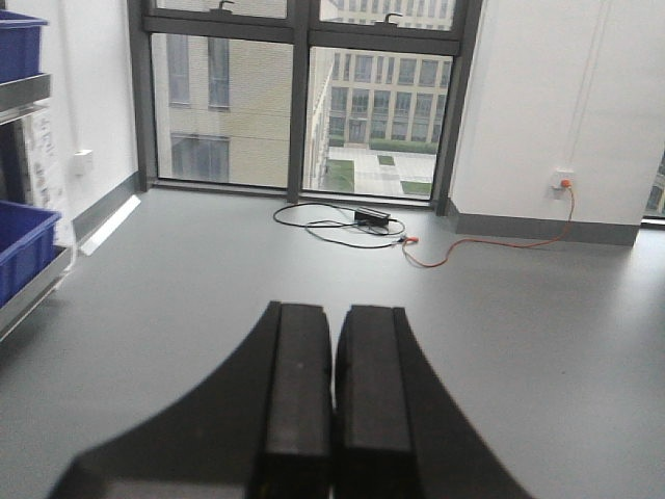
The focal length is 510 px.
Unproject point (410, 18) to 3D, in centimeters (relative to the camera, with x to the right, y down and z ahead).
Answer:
(44.9, -103.9, 257.3)

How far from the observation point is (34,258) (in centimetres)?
176.2

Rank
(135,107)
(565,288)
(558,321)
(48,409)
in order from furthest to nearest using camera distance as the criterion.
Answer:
(135,107), (565,288), (558,321), (48,409)

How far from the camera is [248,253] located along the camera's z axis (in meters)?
2.252

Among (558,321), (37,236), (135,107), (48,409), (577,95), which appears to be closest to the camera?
(48,409)

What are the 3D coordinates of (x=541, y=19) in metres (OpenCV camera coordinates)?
(0.993, -0.933, 2.327)

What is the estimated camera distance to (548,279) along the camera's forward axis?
88.61 inches

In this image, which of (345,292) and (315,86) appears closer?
(345,292)

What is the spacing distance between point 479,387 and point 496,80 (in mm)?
1505

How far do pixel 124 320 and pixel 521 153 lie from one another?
1.936 m

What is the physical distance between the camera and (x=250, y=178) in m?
2.877

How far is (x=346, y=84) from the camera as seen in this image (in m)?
2.733

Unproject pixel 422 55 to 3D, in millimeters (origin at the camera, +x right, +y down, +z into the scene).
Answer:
(527, -888, 2676)

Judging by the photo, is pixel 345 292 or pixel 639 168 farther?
pixel 639 168

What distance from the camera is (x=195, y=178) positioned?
9.485ft

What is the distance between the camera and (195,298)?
6.052ft

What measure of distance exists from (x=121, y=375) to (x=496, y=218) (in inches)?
75.68

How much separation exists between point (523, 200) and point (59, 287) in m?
2.134

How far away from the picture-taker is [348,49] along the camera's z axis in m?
2.693

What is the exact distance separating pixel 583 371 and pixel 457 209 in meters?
1.155

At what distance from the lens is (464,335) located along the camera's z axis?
1.794m

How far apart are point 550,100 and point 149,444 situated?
2682 mm

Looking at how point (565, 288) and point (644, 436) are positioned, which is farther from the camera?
point (565, 288)
